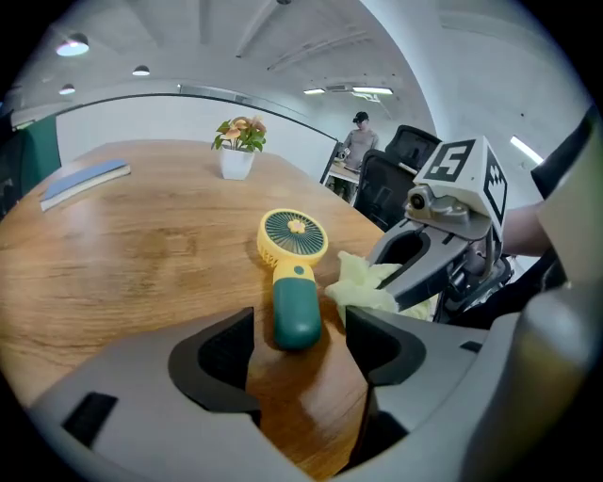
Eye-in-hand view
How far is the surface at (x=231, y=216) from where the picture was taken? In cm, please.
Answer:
around 19.8 cm
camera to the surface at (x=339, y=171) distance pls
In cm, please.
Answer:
around 145.4 cm
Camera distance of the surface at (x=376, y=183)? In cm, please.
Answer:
around 71.2 cm
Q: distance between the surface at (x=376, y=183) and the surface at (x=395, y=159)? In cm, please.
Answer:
around 16.7 cm
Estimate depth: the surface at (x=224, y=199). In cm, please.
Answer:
around 22.8 cm
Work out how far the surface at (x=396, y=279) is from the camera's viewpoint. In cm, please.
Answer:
around 10.6 cm
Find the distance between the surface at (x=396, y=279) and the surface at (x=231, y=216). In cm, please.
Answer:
around 21.6 cm
